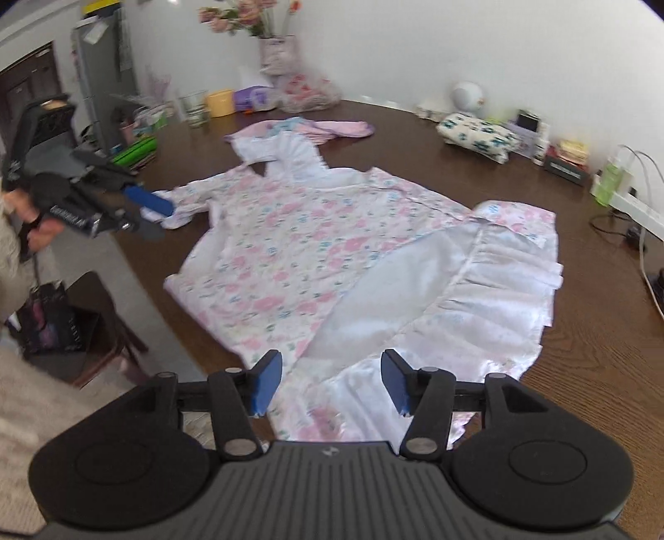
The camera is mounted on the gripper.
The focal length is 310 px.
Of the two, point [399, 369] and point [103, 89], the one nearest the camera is point [399, 369].
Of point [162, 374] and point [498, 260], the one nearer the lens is point [162, 374].
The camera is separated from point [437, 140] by 23.6 in.
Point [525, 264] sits 11.6 in from the camera.
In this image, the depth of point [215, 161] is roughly 22.4 in.
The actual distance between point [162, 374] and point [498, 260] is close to 12.9 in.
